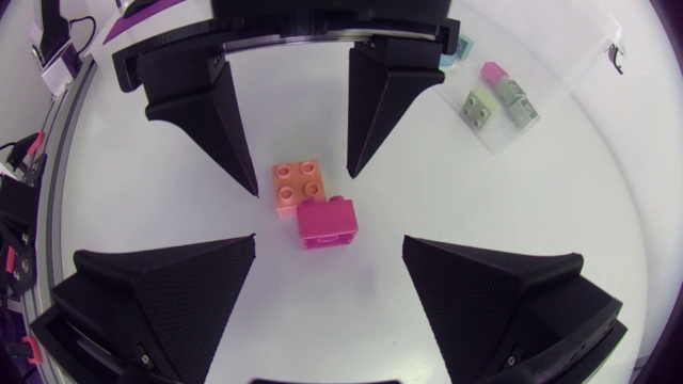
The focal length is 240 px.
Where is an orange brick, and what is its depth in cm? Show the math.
Location: (297, 176)
Endpoints: (274, 192), (322, 185)
Span in pixels = sqrt((322 - 274)^2 + (192 - 185)^2) = 49 px
Actual span ≈ 3.0 cm
Distance from the camera = focal length * actual span / span in pixels = 240 * 3.0 / 49 = 14.7 cm
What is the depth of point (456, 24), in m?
0.09
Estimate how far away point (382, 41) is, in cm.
8.9
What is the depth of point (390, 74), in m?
0.09
